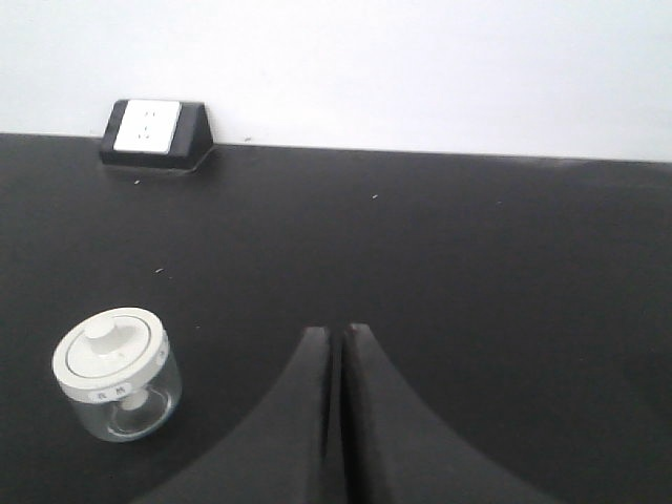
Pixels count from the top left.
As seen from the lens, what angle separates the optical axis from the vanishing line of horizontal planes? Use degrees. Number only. 39
